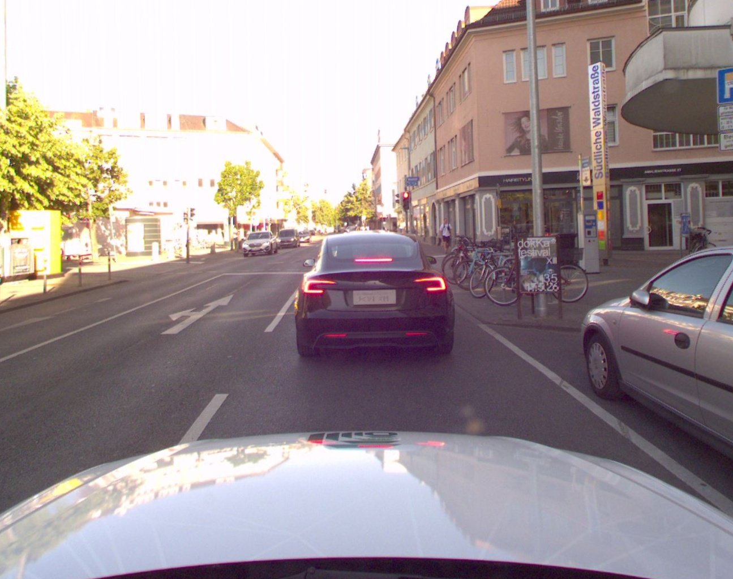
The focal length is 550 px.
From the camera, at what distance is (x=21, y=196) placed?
19.0m

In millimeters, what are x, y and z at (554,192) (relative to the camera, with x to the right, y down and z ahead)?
(9803, -5120, 28875)

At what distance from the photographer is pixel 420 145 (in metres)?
46.9

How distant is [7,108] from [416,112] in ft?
110

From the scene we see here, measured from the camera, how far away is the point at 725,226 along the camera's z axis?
79.6ft

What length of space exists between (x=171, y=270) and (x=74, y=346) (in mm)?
17415

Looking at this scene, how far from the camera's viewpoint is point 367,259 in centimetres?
605

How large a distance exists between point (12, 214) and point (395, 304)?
18.6 m

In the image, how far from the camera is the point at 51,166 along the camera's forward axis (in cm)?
2100

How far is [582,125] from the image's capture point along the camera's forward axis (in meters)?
25.4

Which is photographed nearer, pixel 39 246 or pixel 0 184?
pixel 0 184

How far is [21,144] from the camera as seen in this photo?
18.3m

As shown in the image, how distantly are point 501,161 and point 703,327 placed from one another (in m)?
24.5

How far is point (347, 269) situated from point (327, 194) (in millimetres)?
59745

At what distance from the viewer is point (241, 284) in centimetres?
1522

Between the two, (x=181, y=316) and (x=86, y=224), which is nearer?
(x=181, y=316)

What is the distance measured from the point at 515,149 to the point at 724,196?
8986 millimetres

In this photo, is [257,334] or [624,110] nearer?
[257,334]

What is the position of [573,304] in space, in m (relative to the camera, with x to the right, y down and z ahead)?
(3.58, 0.22, 9.84)

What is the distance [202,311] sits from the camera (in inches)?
411

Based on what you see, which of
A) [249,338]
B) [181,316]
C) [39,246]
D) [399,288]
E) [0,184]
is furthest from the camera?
[39,246]

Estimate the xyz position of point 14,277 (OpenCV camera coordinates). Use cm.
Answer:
(-1139, -42, 1733)

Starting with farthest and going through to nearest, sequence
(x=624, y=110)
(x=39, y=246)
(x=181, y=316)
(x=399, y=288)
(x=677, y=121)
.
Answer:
(x=39, y=246) → (x=677, y=121) → (x=624, y=110) → (x=181, y=316) → (x=399, y=288)
